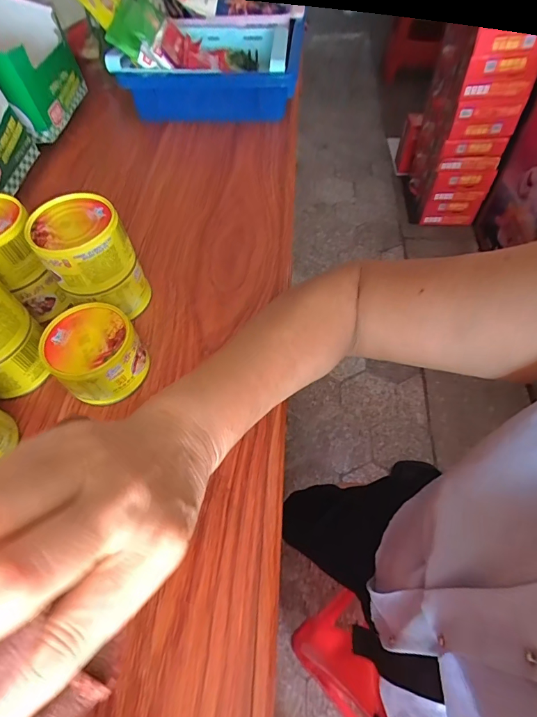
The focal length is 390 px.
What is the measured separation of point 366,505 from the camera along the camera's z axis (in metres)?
0.756

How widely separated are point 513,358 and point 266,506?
19.3cm

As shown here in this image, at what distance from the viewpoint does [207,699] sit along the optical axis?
0.745ft

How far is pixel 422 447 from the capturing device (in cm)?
115.1

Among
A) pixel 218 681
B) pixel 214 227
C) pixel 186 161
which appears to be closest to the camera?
pixel 218 681

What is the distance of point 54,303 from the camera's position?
385mm

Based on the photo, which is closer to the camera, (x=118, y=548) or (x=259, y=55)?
(x=118, y=548)

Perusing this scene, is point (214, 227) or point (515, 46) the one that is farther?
point (515, 46)

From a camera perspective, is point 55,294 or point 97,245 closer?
point 97,245

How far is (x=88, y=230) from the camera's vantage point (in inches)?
12.52

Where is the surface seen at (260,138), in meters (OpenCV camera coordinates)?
(-0.011, -0.312, 0.550)

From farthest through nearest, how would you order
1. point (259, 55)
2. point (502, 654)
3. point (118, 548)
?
point (259, 55) → point (502, 654) → point (118, 548)

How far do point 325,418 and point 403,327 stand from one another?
0.956 metres

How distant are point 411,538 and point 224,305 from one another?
12.77 inches

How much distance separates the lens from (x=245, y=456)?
11.94 inches

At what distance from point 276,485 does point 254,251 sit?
0.843 feet

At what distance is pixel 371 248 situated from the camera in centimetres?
158.4

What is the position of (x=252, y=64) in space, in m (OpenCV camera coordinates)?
(-0.027, -0.485, 0.640)

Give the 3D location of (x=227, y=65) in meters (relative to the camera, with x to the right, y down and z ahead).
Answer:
(-0.064, -0.451, 0.597)

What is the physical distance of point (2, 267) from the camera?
329 millimetres

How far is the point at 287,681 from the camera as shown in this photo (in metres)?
0.856

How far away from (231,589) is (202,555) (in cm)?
3.0

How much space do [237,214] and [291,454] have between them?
0.845m
